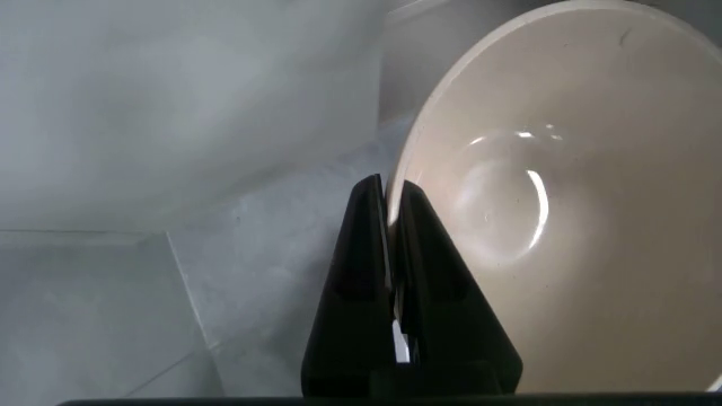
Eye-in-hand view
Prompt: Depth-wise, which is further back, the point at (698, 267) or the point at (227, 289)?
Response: the point at (227, 289)

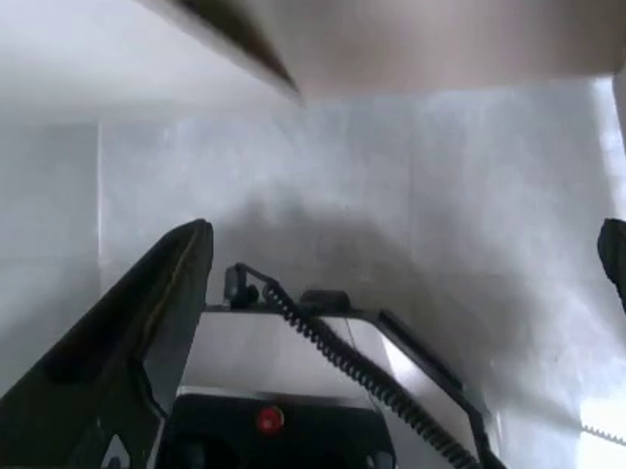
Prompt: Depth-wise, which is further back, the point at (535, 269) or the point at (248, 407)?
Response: the point at (535, 269)

